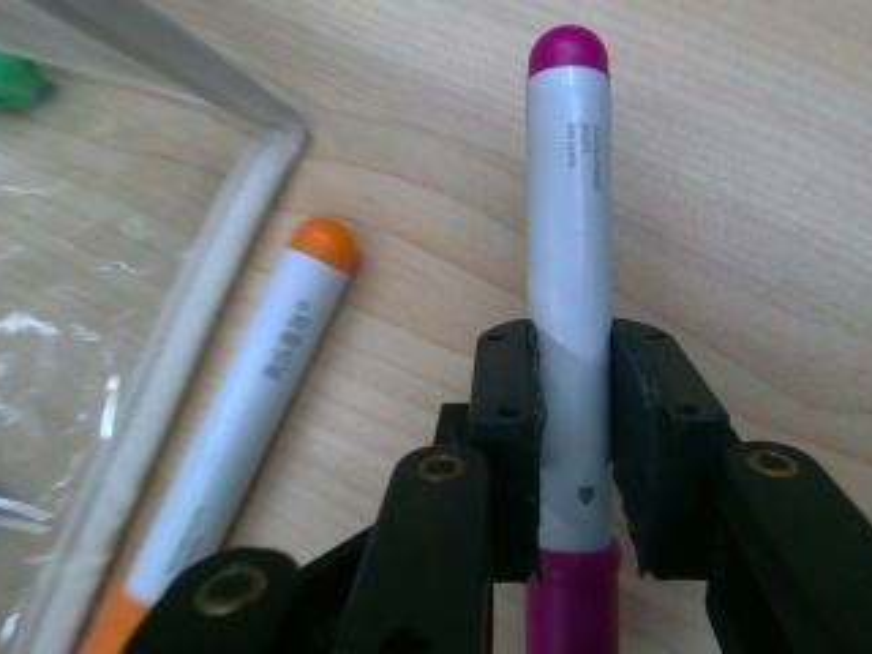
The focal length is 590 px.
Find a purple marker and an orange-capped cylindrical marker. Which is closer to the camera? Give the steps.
Purple marker: at (570, 600), depth ≈ 9.3 cm
Orange-capped cylindrical marker: at (317, 262), depth ≈ 13.0 cm
Compare the depths: 9.3 < 13.0
Answer: purple marker
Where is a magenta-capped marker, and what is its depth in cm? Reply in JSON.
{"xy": [570, 47], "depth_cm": 9.4}
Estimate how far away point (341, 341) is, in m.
0.140
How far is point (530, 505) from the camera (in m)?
0.077
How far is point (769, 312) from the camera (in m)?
0.130
